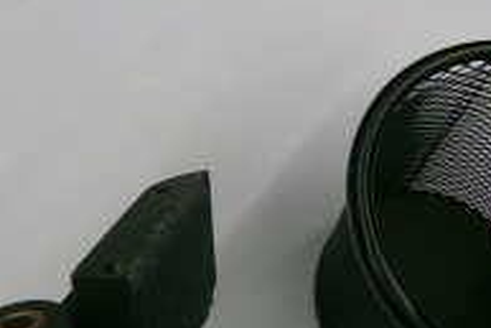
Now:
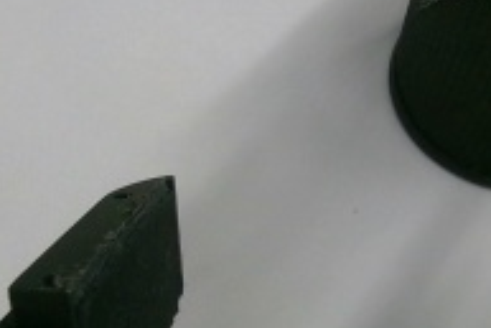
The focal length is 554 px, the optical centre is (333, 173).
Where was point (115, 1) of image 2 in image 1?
[32, 221]
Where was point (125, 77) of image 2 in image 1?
hidden
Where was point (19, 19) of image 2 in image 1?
out of view
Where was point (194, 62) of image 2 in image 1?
hidden
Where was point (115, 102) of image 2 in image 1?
out of view
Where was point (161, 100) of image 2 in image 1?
out of view
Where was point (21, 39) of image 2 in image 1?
out of view
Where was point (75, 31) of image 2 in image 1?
out of view
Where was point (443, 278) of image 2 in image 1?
out of view
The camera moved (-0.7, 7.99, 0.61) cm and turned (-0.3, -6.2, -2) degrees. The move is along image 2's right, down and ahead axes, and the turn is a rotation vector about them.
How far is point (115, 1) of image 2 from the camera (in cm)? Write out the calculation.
Match in image 1: (32, 221)
Lens distortion: small
Corrected for the turn = (32, 221) rotated by (0.3, 6.2, 2) degrees = (104, 207)
Parallax in y = 207 - 1 = 206 px
Pixels from centre = 207 - 173 = 34 px
Depth = (focal length × move down - pixels from centre × move ahead) / parallax = (554 × 7.99 - 34 × 0.61) / 206 = (4426.46 - 20.74) / 206 = 4405.72 / 206 = 21.4 cm
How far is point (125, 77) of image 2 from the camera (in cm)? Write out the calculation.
Match in image 1: hidden, so can't triangulate
Depth by eye ≈ 19.7 cm
